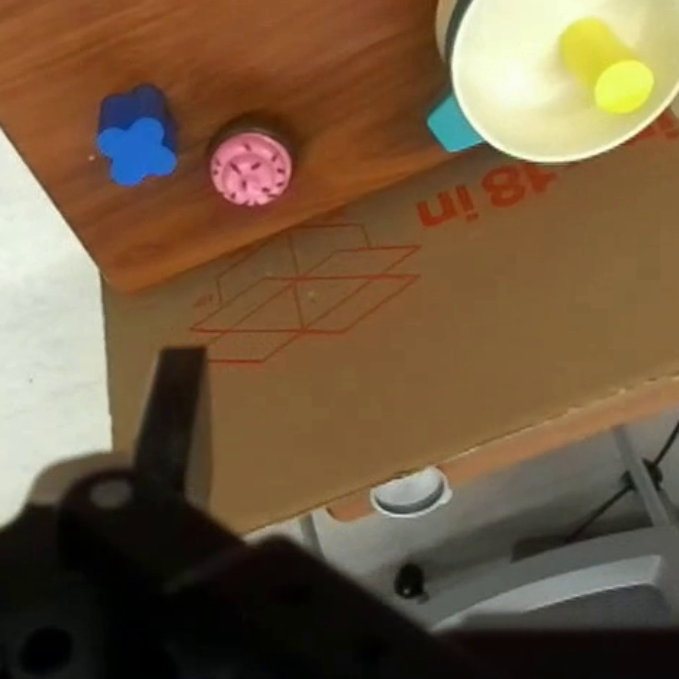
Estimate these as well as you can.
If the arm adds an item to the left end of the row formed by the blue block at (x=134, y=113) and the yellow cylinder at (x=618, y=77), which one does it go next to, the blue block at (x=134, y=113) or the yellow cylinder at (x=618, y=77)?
the blue block
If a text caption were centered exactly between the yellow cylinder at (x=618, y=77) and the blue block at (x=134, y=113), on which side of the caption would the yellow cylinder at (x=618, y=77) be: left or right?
right
